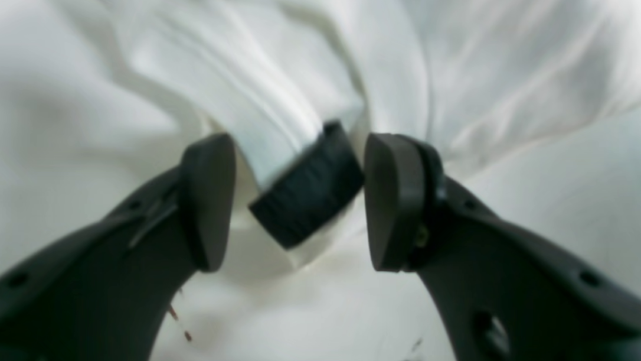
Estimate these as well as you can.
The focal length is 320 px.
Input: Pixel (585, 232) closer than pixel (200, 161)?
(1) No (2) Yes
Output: (1) No
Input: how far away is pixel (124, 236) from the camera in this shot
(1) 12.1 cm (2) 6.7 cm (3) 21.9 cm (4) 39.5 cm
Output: (2) 6.7 cm
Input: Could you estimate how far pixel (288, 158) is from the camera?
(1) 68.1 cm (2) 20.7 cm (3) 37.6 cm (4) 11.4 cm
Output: (4) 11.4 cm
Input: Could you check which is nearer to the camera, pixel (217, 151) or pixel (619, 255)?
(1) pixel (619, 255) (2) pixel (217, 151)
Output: (2) pixel (217, 151)
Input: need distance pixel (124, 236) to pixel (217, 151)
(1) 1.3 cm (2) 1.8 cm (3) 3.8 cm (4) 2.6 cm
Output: (3) 3.8 cm
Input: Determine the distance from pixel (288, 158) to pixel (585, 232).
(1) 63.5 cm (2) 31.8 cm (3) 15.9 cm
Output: (3) 15.9 cm
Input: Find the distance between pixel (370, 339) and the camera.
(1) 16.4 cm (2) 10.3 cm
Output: (1) 16.4 cm
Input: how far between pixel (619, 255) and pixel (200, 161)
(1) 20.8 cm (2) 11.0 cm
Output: (1) 20.8 cm
